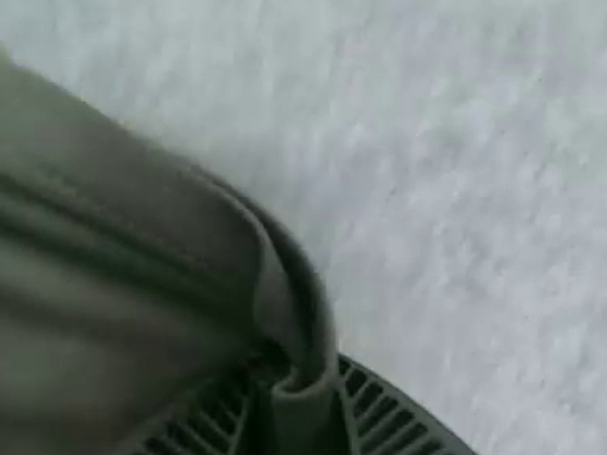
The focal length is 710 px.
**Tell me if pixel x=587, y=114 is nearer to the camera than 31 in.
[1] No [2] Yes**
2

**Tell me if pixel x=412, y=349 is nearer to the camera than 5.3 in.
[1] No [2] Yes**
1

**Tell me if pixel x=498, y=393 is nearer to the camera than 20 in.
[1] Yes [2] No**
1

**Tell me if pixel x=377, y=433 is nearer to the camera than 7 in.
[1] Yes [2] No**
1

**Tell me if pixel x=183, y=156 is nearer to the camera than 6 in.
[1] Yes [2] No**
2

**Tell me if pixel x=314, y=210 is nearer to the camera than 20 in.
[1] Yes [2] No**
1

